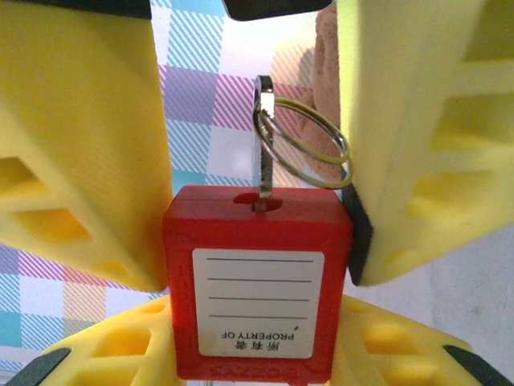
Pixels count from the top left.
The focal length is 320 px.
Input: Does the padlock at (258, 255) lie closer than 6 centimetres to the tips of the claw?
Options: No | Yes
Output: Yes
